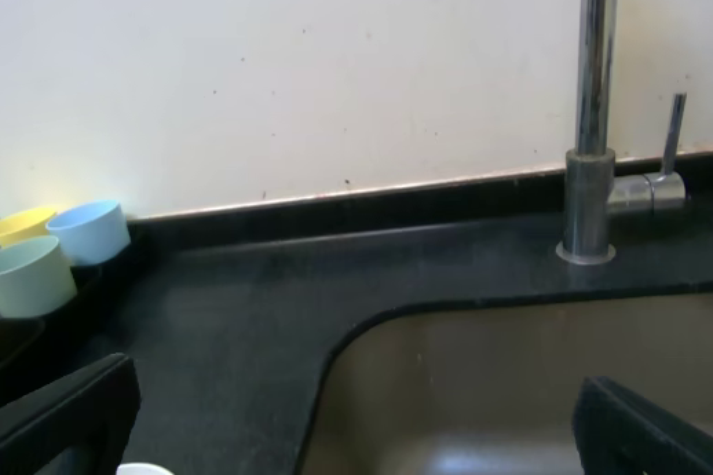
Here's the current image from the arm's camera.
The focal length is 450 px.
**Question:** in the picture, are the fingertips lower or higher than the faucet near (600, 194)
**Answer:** lower

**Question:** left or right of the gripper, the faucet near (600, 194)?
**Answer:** right

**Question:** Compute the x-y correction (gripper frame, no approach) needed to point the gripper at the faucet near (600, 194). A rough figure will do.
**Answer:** right: 19 centimetres and down: 7 centimetres

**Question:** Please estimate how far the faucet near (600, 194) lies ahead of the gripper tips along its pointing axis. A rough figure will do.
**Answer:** 27 centimetres

